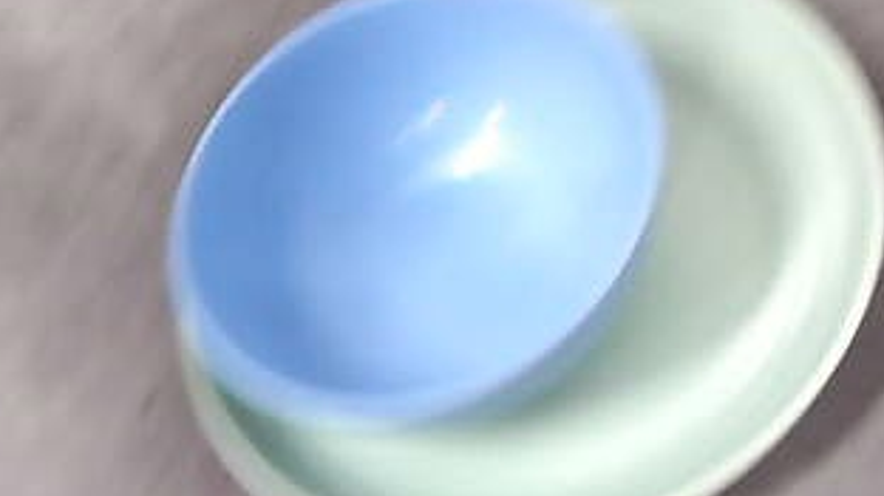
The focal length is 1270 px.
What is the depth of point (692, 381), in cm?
34.5
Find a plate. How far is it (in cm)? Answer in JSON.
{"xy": [740, 310], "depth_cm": 34.8}
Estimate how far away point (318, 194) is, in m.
0.395
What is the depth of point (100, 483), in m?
0.412
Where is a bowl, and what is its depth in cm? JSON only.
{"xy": [420, 191], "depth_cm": 39.7}
